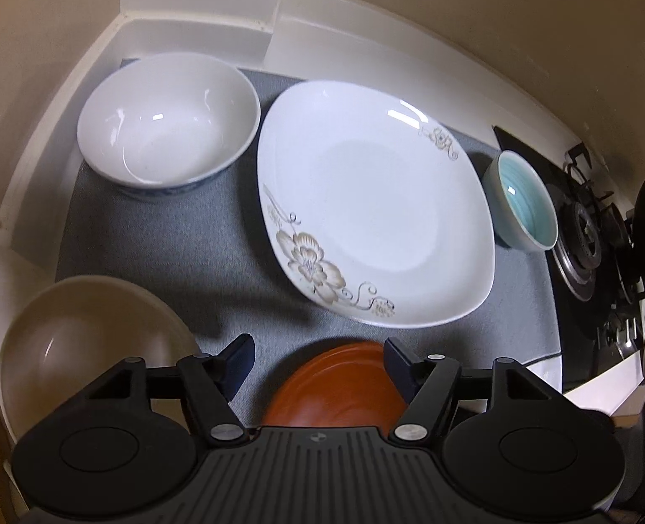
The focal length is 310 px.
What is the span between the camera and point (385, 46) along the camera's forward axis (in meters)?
0.375

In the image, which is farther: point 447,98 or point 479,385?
point 447,98

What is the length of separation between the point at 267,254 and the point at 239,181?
0.061 meters

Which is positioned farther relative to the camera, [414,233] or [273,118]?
[414,233]

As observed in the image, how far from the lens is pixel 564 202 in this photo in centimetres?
43.2

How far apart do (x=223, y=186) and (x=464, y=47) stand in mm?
435

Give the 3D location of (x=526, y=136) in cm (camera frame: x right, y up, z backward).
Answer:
(38.8, 24.1, -47.1)

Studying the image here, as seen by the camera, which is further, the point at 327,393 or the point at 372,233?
the point at 372,233

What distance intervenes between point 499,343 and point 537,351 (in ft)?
0.262

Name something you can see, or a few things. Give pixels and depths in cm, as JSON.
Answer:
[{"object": "stove", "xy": [590, 238], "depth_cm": 37.4}]

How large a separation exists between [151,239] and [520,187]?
0.410 meters

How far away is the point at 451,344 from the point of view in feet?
0.825

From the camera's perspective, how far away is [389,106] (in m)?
0.267

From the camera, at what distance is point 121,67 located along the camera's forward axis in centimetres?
19.7

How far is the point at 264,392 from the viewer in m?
0.187

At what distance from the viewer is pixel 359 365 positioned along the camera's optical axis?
0.676 ft

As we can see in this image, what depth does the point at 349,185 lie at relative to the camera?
249 mm

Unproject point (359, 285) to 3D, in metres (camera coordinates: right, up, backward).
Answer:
(0.025, -0.016, -0.211)
